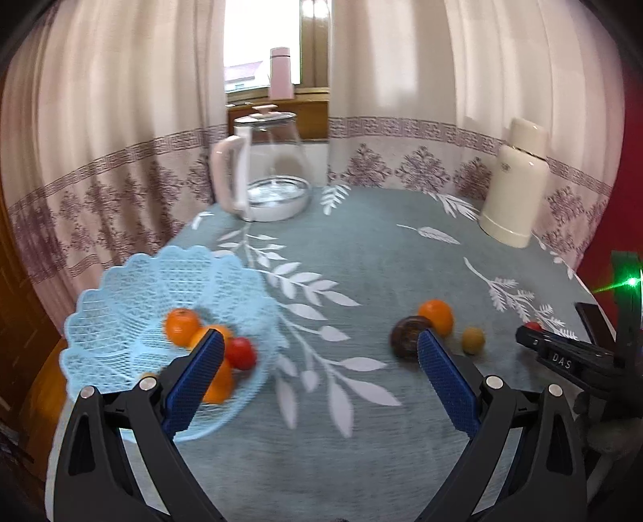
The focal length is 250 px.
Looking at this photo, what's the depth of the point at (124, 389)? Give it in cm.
Estimated at 15.2 cm.
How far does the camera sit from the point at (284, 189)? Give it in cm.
45.8 cm from the camera.
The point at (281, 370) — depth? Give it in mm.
205 mm or so.
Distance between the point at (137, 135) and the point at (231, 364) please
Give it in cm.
It comes to 68.8 cm.
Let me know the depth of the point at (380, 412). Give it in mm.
Roughly 170 mm from the viewpoint.
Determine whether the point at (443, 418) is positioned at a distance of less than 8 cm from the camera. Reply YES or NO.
NO.
